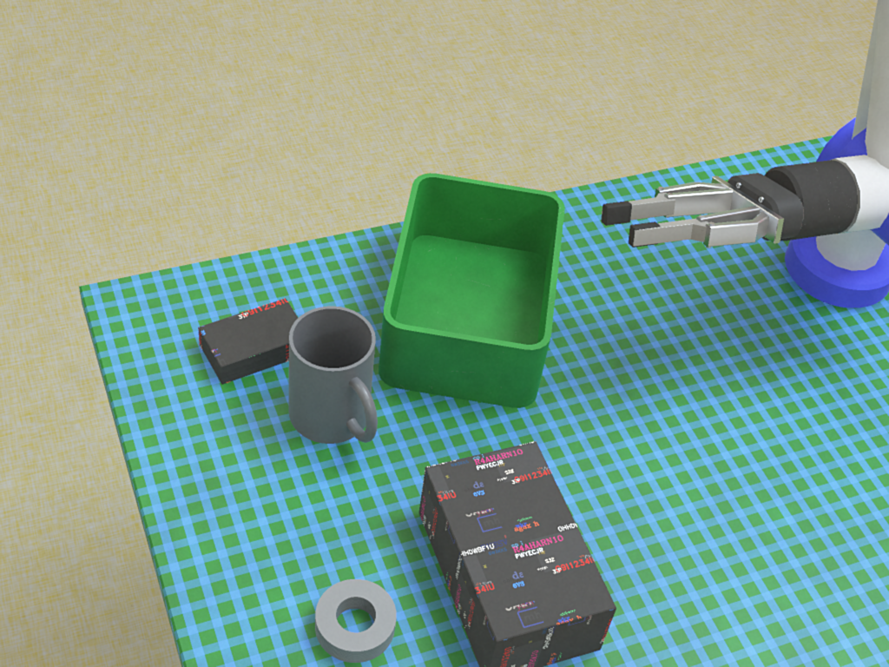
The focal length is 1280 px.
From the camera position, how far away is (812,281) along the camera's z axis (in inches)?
52.02

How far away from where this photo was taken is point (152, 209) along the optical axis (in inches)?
89.08

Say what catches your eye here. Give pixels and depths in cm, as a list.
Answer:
- bin [473,288]: 129.4 cm

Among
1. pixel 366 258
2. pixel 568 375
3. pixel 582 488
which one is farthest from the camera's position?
pixel 366 258

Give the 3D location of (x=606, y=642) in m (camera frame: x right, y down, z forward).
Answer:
(0.133, 0.253, 1.047)

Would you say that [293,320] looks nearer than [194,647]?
No

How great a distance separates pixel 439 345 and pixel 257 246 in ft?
3.728

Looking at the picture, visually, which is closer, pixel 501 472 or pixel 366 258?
pixel 501 472

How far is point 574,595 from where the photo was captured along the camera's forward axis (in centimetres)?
99.3

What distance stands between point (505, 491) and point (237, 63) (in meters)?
1.714

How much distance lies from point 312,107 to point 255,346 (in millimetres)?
1384

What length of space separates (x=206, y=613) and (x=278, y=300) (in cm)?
32.4

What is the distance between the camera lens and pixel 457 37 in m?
2.688

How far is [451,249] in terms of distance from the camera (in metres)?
1.328

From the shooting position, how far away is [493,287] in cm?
129.8

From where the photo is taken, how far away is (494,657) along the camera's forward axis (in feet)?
3.220

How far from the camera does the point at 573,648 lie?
3.344ft

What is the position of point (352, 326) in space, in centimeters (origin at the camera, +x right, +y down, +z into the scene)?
(-8.2, -0.6, 113.6)
